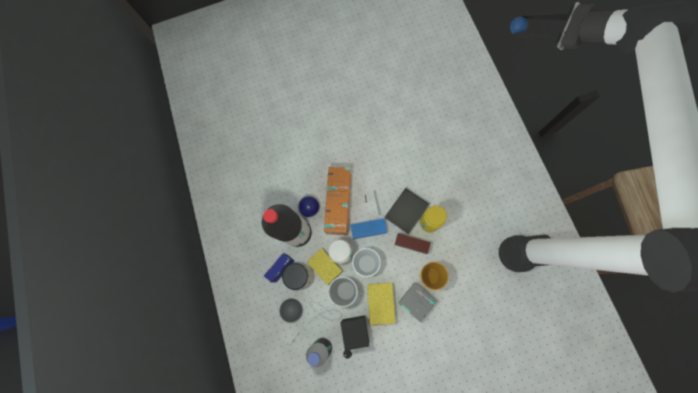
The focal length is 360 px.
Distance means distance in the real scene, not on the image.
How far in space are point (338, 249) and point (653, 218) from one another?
1.387 metres

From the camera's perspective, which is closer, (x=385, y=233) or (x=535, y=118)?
(x=385, y=233)

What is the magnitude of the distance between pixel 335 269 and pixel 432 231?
1.012 ft

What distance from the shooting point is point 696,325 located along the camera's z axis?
1.795 metres

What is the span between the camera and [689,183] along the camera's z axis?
492mm

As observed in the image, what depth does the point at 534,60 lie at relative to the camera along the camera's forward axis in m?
2.185

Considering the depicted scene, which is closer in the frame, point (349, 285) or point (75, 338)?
point (75, 338)

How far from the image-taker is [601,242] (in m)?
0.633

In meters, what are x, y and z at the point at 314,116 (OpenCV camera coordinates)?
(-0.117, -0.270, 1.216)

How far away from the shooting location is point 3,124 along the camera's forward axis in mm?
656

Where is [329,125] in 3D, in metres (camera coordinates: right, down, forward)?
(-0.067, -0.239, 1.205)

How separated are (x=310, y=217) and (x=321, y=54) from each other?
0.589 m

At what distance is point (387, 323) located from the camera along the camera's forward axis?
1.020 metres

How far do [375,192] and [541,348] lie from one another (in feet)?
2.105

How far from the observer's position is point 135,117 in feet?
3.651

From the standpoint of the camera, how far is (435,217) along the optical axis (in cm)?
97.3
